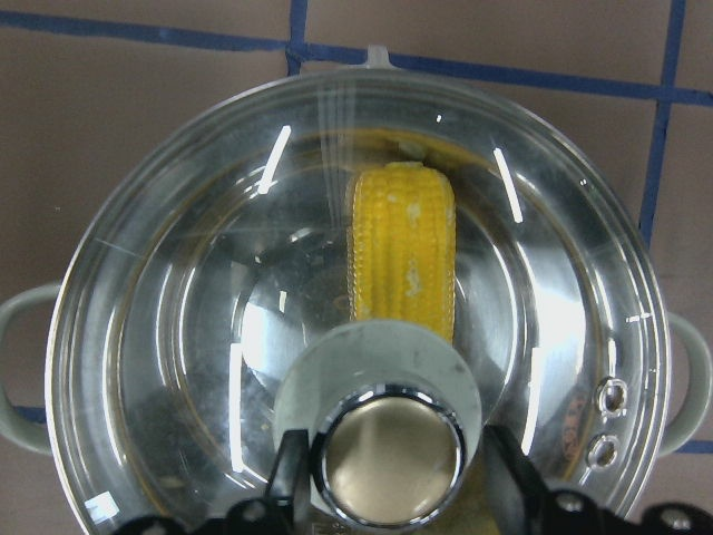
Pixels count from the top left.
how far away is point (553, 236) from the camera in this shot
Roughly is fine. Approximately 0.23 m.
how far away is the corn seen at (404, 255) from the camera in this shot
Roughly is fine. Approximately 0.24 m.
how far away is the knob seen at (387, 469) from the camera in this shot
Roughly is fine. Approximately 0.15 m.
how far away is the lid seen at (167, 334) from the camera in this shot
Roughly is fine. Approximately 0.23 m.
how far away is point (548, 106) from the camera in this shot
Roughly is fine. Approximately 0.33 m.
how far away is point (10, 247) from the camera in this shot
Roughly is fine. Approximately 0.31 m.
